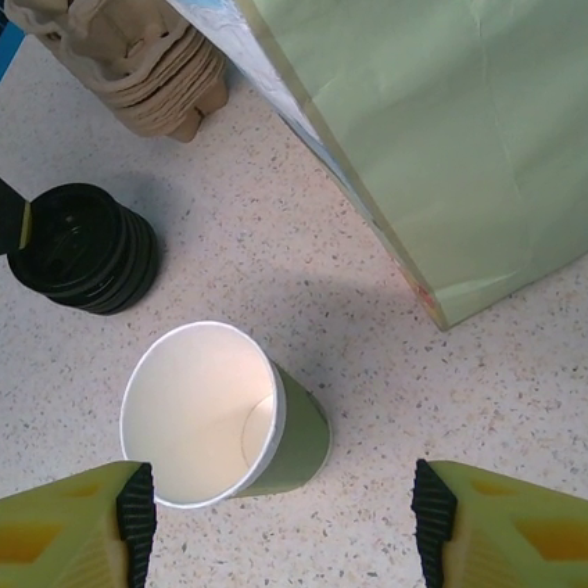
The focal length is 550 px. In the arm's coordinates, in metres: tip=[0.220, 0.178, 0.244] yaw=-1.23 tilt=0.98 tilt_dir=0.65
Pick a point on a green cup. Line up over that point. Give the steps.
Green cup: at (225, 426)
Where the gripper would land: (471, 527)
Error right in the picture ≈ -0.138 m
Error up in the picture ≈ 0.062 m
Picture right, in the arm's axes = (cos(yaw), sin(yaw)) = (cos(-1.23), sin(-1.23)) = (0.334, -0.942)
Picture up, in the arm's axes = (-sin(yaw), cos(yaw)) = (0.942, 0.334)
Move = error right · picture right + error up · picture up = -0.138 · (0.334, -0.942) + 0.062 · (0.942, 0.334) = (0.012, 0.151) m
Goal = tip + move = (0.220, 0.178) + (0.012, 0.151) = (0.232, 0.329) m
Length of the move = √(0.012² + 0.151²) = 0.151 m
Already lined up (within 0.02 m)? 0.151 ≥ 0.02, so no
